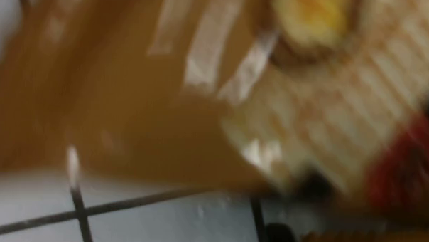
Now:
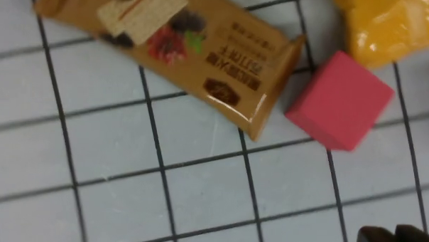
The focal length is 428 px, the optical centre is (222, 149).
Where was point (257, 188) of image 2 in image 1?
out of view
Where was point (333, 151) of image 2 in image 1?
out of view
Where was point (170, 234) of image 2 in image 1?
out of view
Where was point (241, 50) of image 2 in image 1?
out of view
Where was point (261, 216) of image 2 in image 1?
out of view
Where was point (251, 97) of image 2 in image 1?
out of view
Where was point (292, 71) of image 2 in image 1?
out of view
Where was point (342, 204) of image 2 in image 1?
out of view
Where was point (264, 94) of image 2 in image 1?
out of view
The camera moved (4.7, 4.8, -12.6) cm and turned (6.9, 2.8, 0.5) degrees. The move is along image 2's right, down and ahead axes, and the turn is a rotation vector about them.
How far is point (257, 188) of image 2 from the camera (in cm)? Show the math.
In image 1: out of view, so can't triangulate
Estimated depth ≈ 25.3 cm
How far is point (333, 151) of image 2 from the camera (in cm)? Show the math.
In image 1: out of view, so can't triangulate
Estimated depth ≈ 25.6 cm
